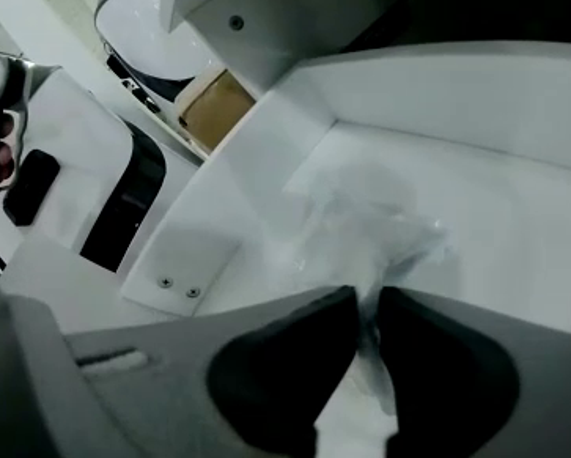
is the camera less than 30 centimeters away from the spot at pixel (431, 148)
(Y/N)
Y.
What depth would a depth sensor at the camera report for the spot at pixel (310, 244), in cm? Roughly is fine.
Roughly 21 centimeters.
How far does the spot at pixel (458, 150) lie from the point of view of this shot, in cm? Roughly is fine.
Roughly 14 centimeters.
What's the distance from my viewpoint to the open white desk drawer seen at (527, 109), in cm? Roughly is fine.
Roughly 7 centimeters.
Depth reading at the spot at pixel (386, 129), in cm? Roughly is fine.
Roughly 20 centimeters.
